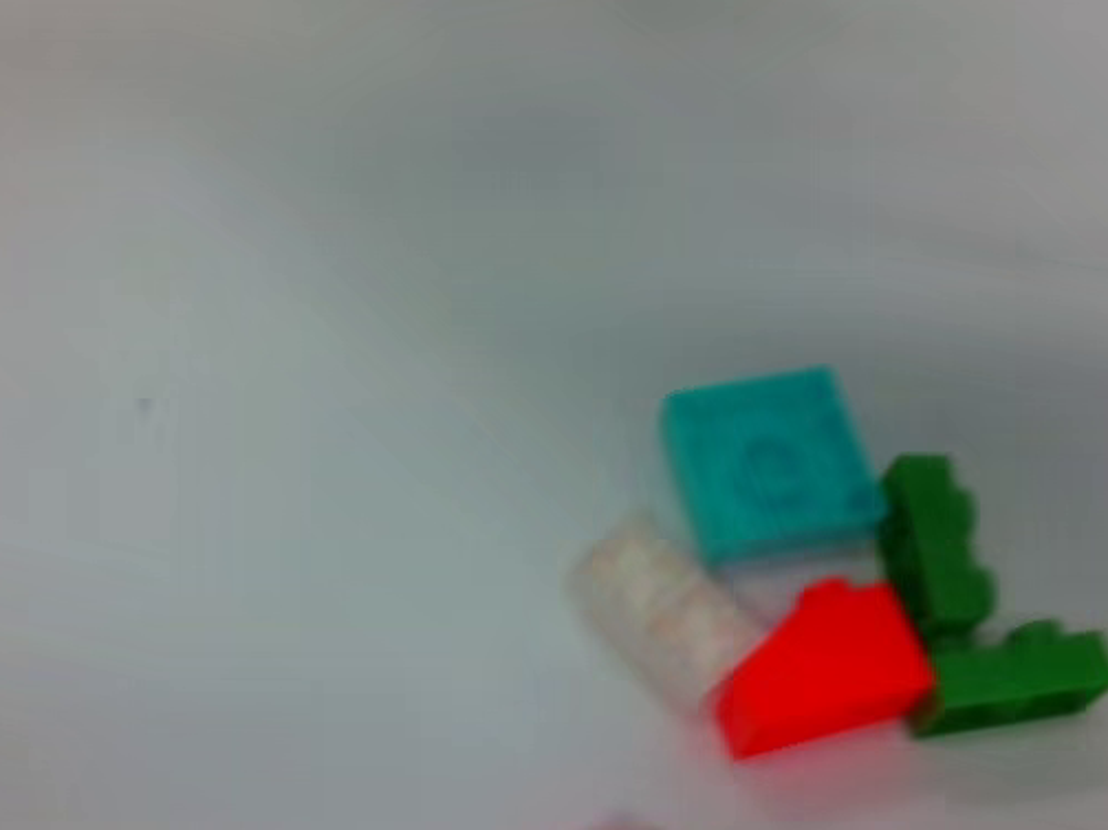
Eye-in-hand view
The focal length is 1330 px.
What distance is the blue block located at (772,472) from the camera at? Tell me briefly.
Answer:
The blue block located at (772,472) has a depth from the camera of 23.7 centimeters.
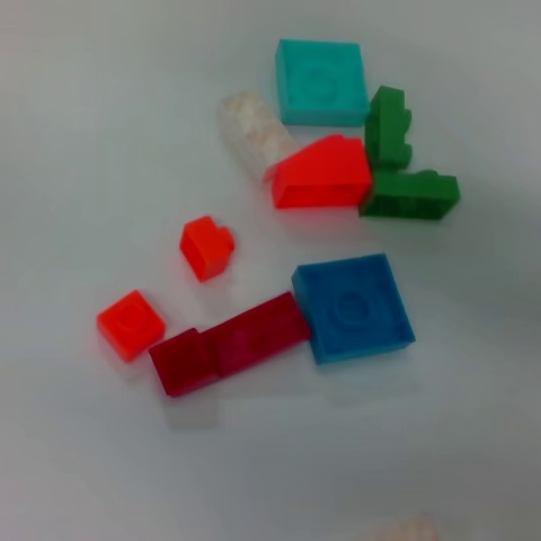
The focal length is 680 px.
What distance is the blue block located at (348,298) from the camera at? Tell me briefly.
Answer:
The blue block located at (348,298) has a depth from the camera of 22.0 centimeters.
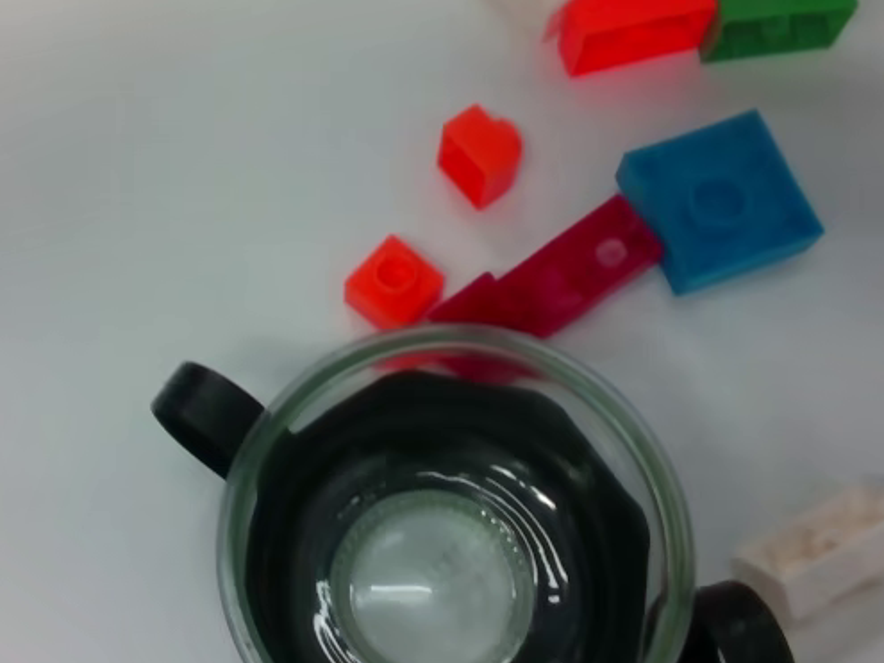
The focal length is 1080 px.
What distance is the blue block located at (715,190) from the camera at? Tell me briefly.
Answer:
The blue block located at (715,190) has a depth from the camera of 23.2 centimeters.
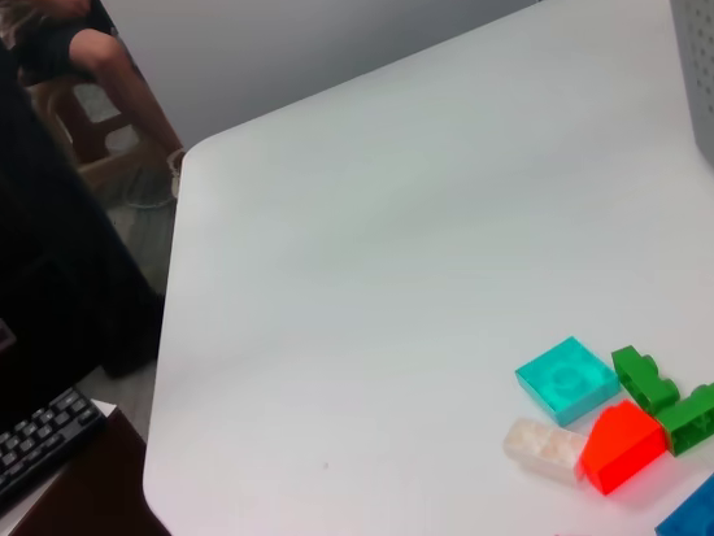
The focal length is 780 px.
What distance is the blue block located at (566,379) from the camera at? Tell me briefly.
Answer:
The blue block located at (566,379) has a depth from the camera of 33.6 centimeters.
